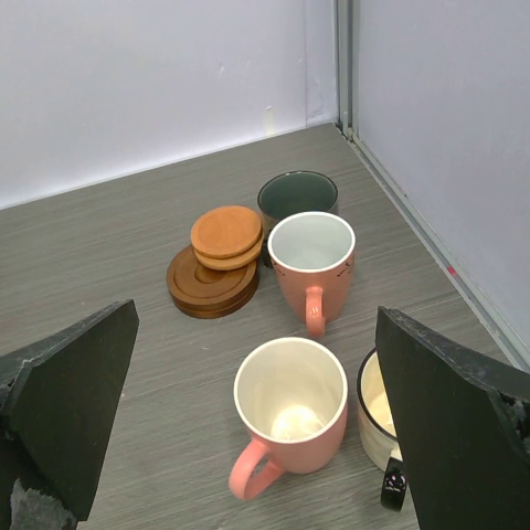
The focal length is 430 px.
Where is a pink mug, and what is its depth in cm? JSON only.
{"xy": [289, 383], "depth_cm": 36.1}
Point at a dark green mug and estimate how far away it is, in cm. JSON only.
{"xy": [295, 192], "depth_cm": 51.2}
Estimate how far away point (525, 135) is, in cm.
37.7
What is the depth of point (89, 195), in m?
0.698
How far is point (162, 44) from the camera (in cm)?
63.5
